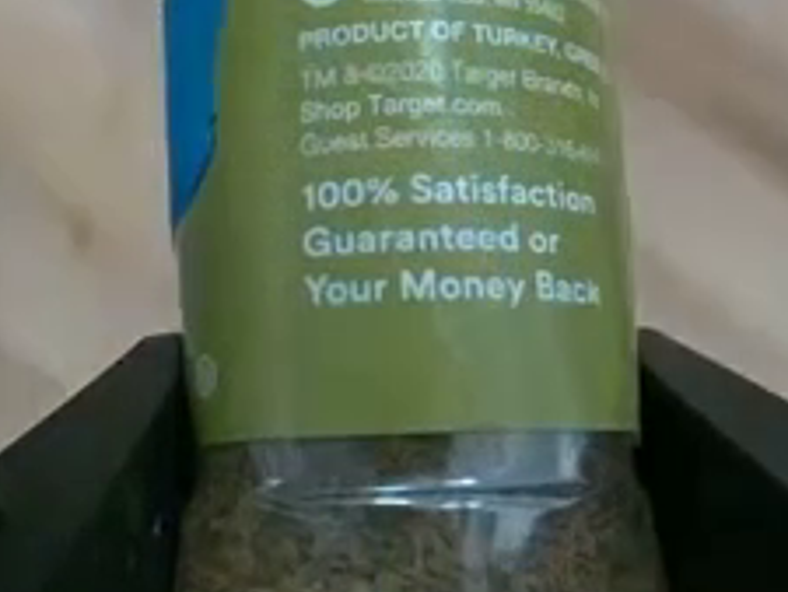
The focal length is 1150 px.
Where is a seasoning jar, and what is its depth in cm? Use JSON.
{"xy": [415, 555], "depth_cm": 8.4}
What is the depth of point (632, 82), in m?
0.322
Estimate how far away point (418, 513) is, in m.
0.085
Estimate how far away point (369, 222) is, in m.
0.089
